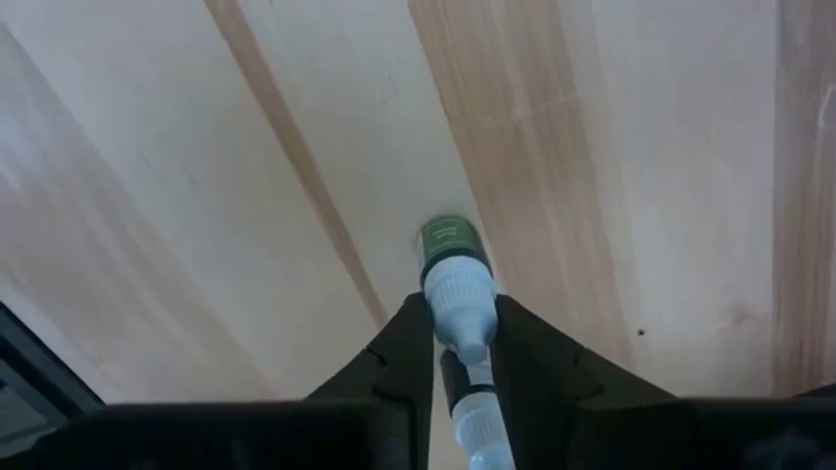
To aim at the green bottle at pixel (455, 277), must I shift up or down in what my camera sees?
up
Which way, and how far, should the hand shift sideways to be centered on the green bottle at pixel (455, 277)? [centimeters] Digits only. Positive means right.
-0.2
